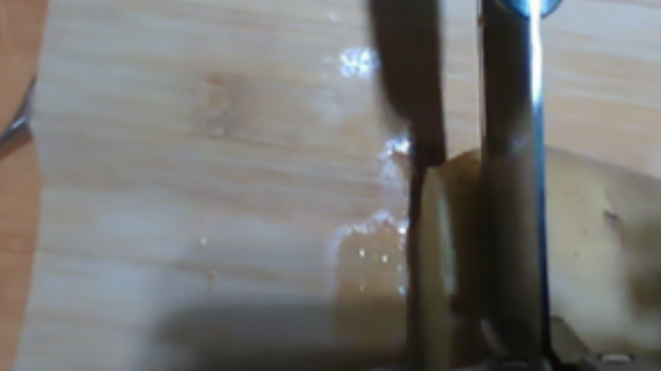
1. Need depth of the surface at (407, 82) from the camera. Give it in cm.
about 31.0 centimetres
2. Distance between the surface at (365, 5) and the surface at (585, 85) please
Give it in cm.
about 7.0 centimetres
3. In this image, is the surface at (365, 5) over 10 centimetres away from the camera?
yes
